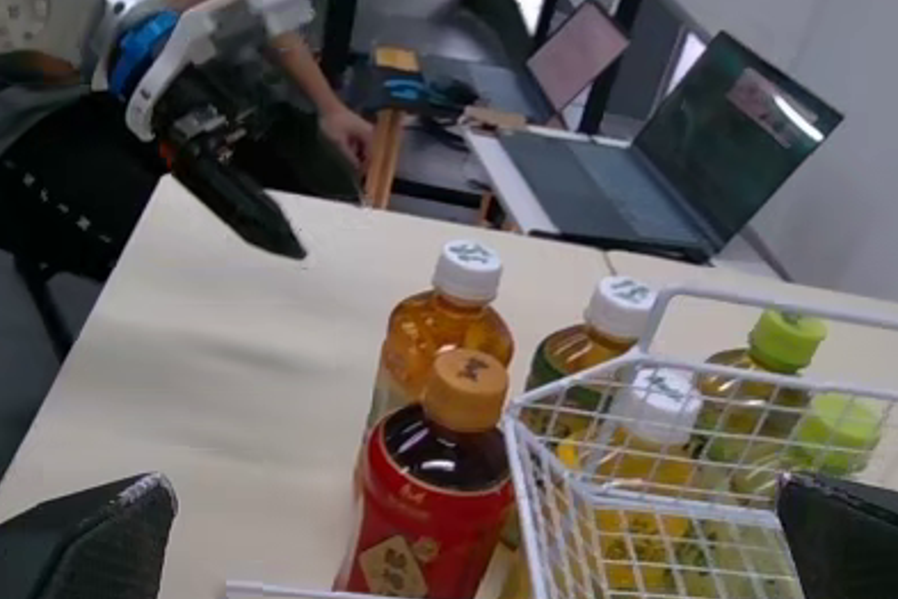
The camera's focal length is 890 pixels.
the white bottle cap at pixel <467, 270> how wide
Give it in m. Roughly is fine.
0.03 m
